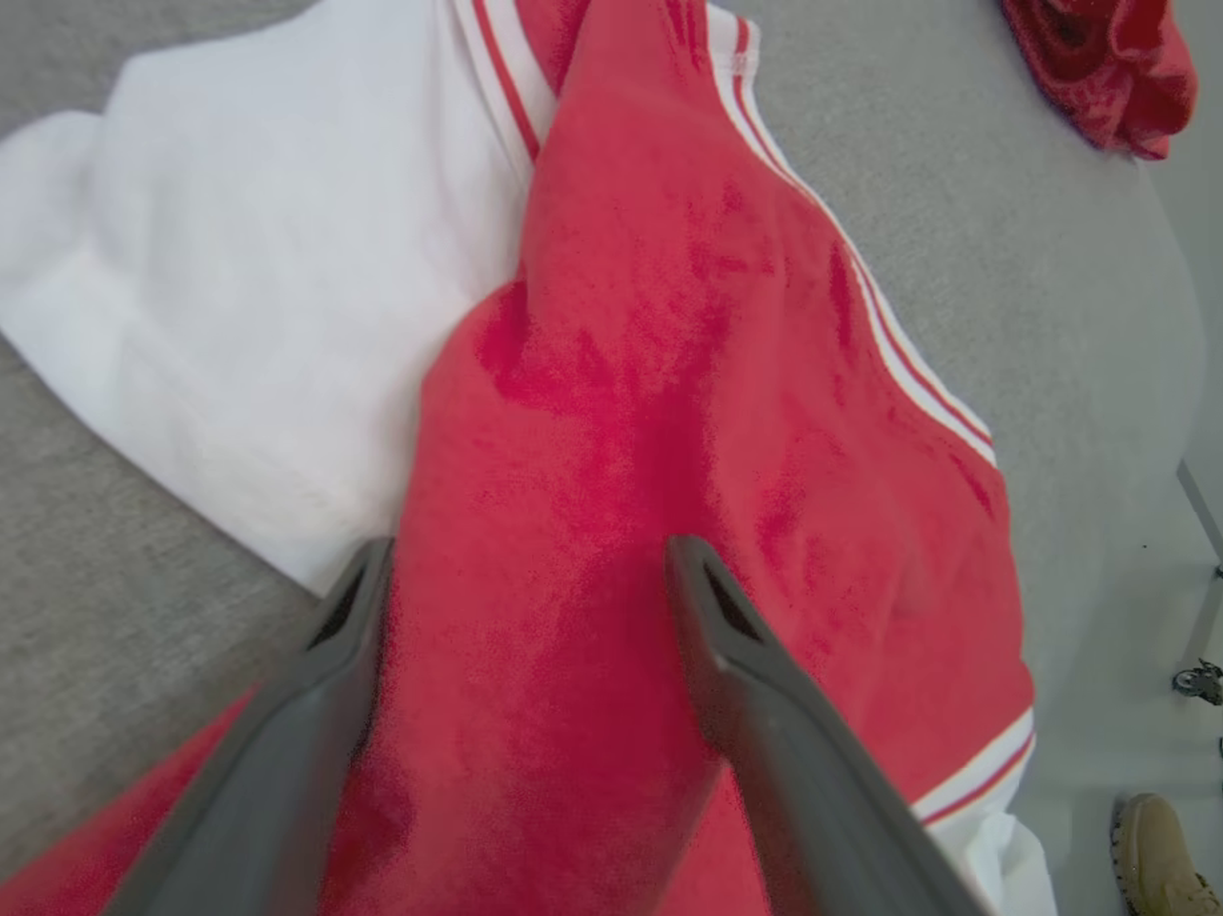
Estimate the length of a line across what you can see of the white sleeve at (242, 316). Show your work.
True size ≈ 9.9 cm
Endpoints: (76, 417), (525, 148)
Size in pixels = sqrt((525 - 76)^2 + (417 - 148)^2) = 523 px
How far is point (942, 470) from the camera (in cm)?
17.4
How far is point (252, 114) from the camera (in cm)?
12.1
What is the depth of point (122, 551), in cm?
9.7
